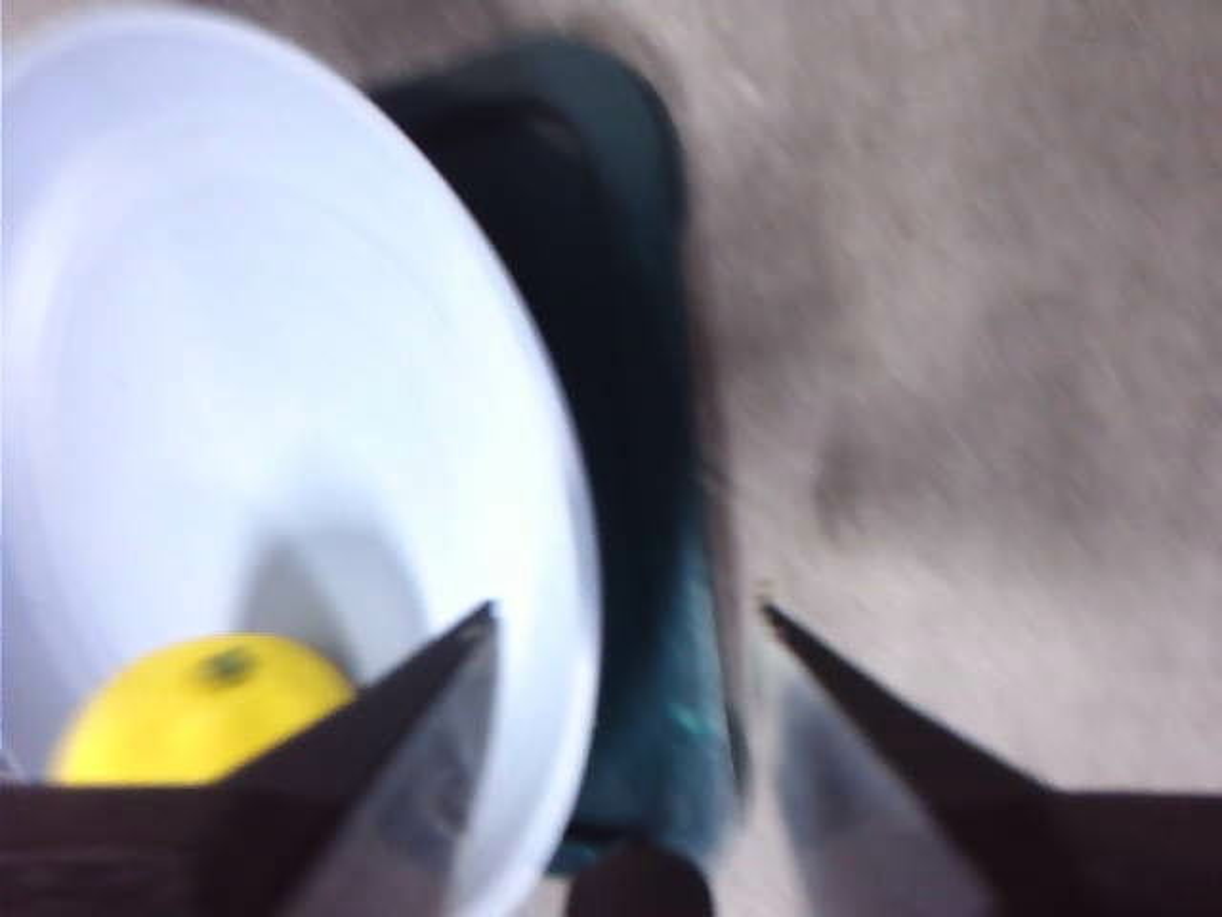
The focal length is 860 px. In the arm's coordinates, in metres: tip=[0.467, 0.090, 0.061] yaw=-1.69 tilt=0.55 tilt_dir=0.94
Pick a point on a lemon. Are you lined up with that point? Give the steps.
Lemon: pixel (197, 707)
Going straight down, the gripper lands at: (728, 598)
Offset right in the image ≈ -0.084 m
Offset up in the image ≈ -0.021 m
Image right, in the arm's axes = (cos(yaw), sin(yaw)) = (cos(-1.69), sin(-1.69)) = (-0.119, -0.993)
Image up, in the arm's axes = (-sin(yaw), cos(yaw)) = (0.993, -0.119)
Move = offset right * image right + offset up * image up = -0.084 * (-0.119, -0.993) + (-0.021) * (0.993, -0.119) = (-0.011, 0.086) m
Target = tip + move = (0.467, 0.090) + (-0.011, 0.086) = (0.456, 0.176) m
Distance to move = sqrt((-0.011)^2 + 0.086^2) = 0.087 m
Lined up (within 0.02 m)? 0.087 >= 0.02, so no
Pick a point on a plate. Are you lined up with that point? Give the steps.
Plate: pixel (287, 421)
Going straight down, the gripper lands at: (728, 598)
Offset right in the image ≈ -0.101 m
Offset up in the image ≈ 0.028 m
Image right, in the arm's axes = (cos(yaw), sin(yaw)) = (cos(-1.69), sin(-1.69)) = (-0.119, -0.993)
Image up, in the arm's axes = (-sin(yaw), cos(yaw)) = (0.993, -0.119)
Move = offset right * image right + offset up * image up = -0.101 * (-0.119, -0.993) + 0.028 * (0.993, -0.119) = (0.040, 0.097) m
Target = tip + move = (0.467, 0.090) + (0.040, 0.097) = (0.507, 0.187) m
Distance to move = sqrt(0.040^2 + 0.097^2) = 0.105 m
Lined up (within 0.02 m)? 0.105 >= 0.02, so no
